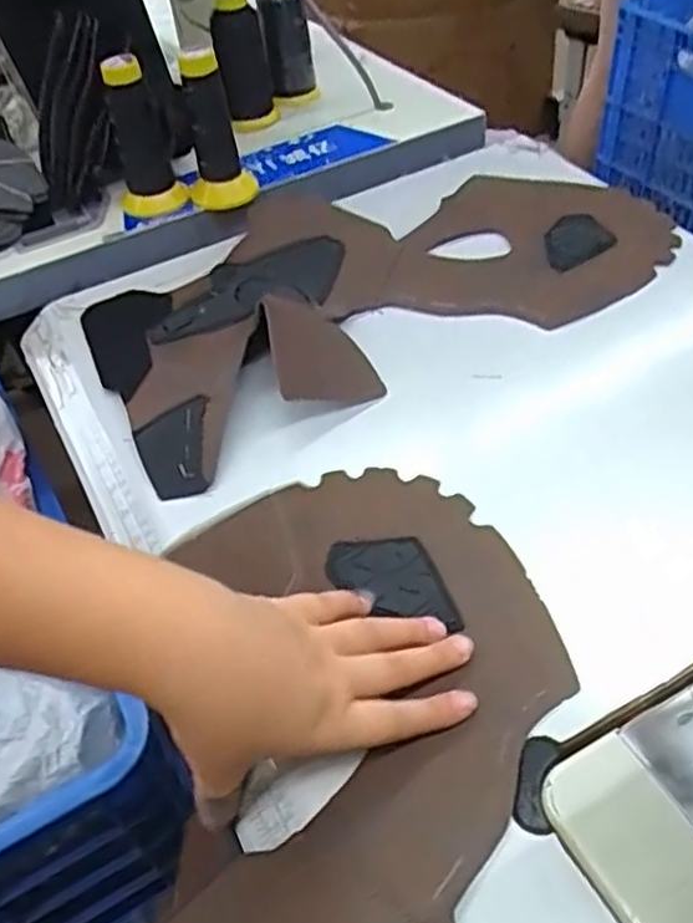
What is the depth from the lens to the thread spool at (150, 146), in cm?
69.9
